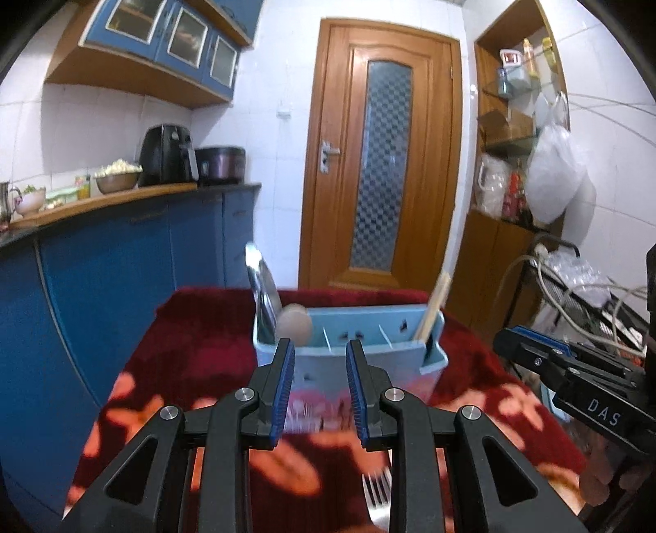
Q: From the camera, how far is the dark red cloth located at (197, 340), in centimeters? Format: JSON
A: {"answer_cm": 34.0}
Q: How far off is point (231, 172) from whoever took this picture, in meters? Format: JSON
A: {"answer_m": 1.162}
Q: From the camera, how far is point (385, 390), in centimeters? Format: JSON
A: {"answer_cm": 8.1}
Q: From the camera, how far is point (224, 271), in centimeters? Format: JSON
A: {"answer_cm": 117.3}
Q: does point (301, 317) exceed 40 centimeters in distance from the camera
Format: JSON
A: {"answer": false}
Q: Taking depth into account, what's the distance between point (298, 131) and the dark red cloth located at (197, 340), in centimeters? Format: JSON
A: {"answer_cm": 129.5}
